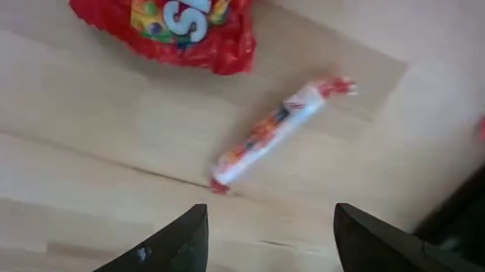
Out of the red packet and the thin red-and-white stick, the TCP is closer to the thin red-and-white stick.
